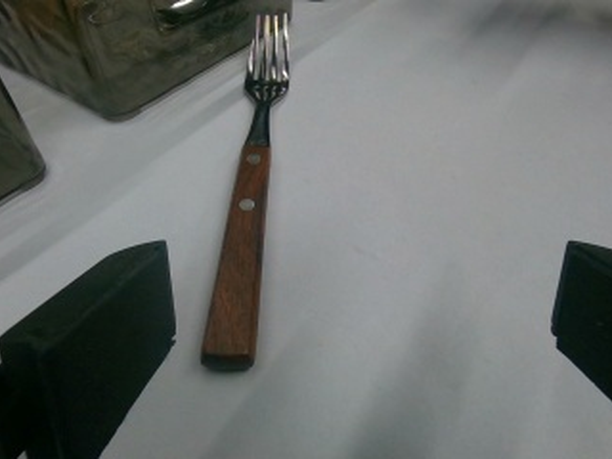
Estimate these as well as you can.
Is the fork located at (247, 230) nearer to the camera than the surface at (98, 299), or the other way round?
the surface at (98, 299)
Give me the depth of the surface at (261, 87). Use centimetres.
23cm
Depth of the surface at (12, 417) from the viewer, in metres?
0.06m
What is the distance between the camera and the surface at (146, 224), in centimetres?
17cm
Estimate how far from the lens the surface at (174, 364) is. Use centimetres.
13cm
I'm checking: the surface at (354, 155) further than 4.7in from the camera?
yes
